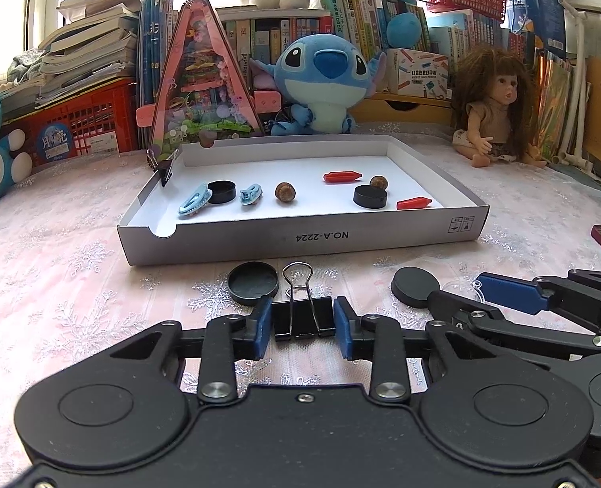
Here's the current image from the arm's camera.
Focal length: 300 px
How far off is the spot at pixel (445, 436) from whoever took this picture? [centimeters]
4.3 centimeters.
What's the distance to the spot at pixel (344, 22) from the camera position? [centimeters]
45.6 centimeters.
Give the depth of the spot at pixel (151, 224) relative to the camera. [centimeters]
22.8 centimeters.
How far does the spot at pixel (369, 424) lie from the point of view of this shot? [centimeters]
5.0 centimeters.
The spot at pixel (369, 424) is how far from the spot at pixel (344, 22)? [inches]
24.6 inches.
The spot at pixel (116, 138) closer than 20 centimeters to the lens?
No.
